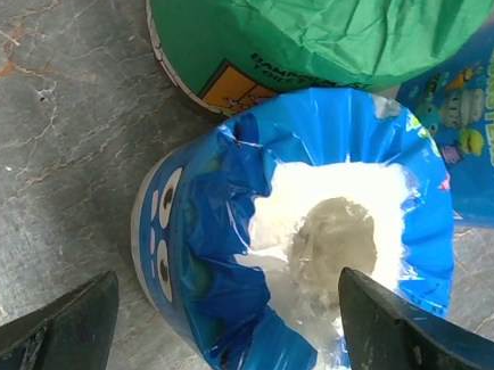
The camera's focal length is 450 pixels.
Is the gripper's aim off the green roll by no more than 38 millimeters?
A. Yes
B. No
B. No
